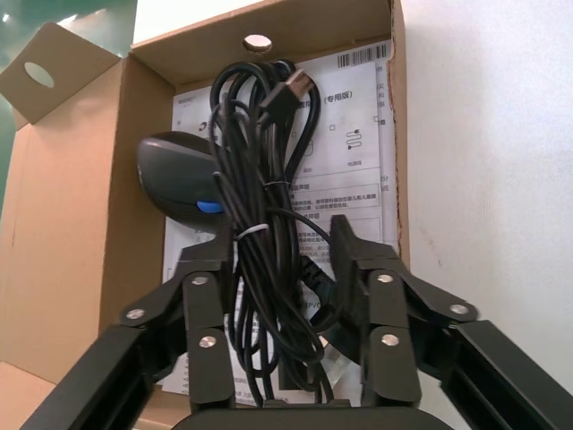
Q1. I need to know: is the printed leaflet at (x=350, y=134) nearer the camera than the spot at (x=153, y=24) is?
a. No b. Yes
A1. b

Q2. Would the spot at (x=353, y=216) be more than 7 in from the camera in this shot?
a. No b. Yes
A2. b

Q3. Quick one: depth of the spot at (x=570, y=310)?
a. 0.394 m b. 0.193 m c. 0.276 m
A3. b

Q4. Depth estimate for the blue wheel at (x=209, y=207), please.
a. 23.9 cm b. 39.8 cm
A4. a

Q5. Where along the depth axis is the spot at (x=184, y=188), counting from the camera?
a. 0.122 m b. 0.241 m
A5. b

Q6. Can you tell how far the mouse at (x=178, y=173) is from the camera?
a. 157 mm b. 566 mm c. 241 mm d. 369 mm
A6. c

